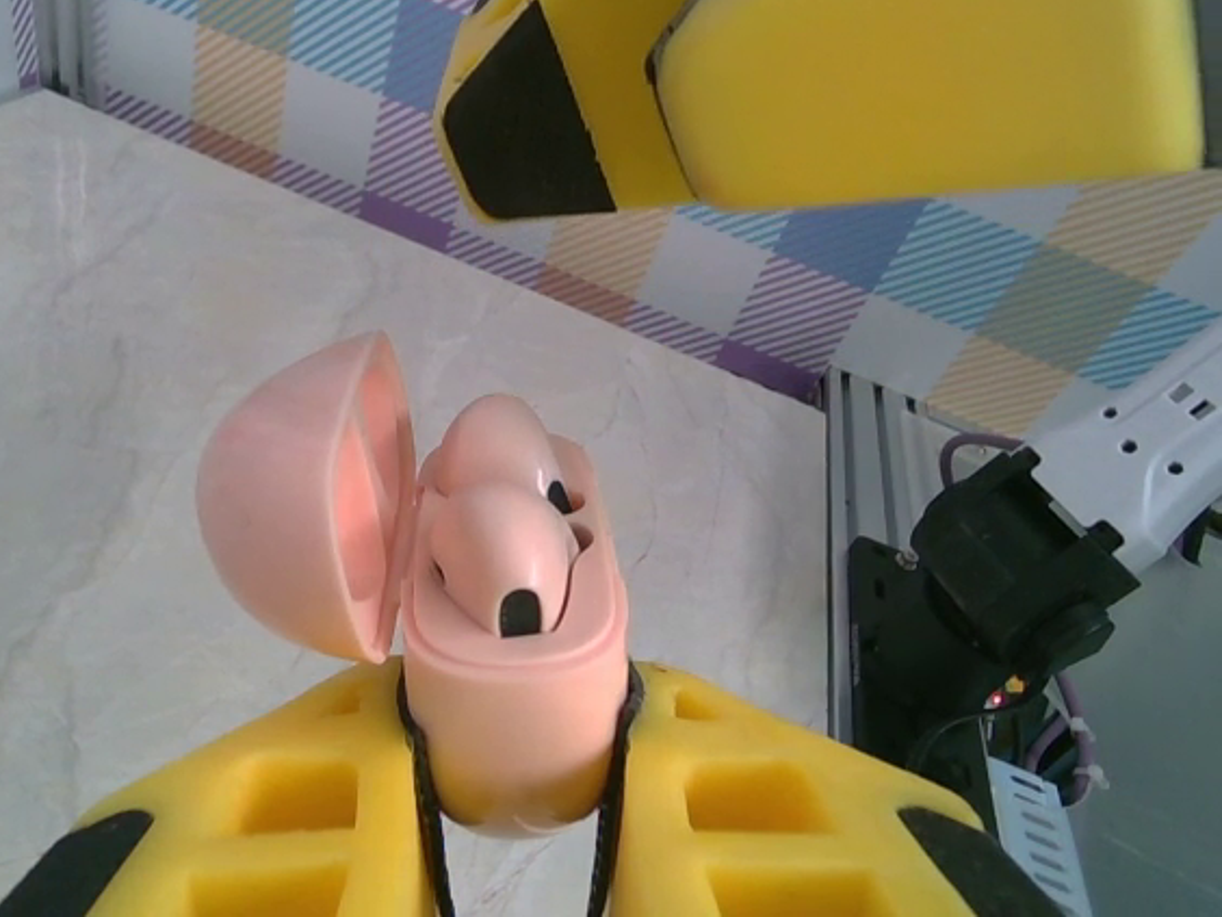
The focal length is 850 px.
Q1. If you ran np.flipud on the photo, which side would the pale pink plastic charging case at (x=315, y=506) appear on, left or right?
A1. left

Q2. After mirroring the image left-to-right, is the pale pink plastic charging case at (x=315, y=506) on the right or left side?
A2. right

